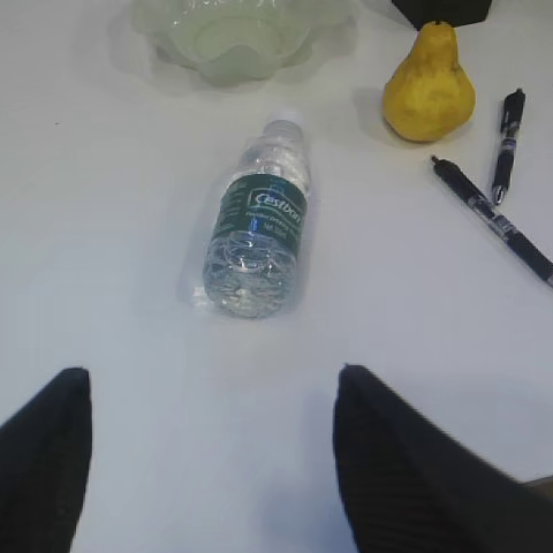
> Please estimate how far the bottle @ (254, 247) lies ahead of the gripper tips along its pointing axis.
Approximately 23.1 cm.
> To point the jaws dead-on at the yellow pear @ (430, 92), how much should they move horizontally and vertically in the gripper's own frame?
Right by 17.1 cm; up by 3.4 cm.
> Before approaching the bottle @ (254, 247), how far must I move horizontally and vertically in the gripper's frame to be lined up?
Right by 2.9 cm; down by 4.8 cm.
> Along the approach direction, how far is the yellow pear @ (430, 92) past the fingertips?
Approximately 35.6 cm.
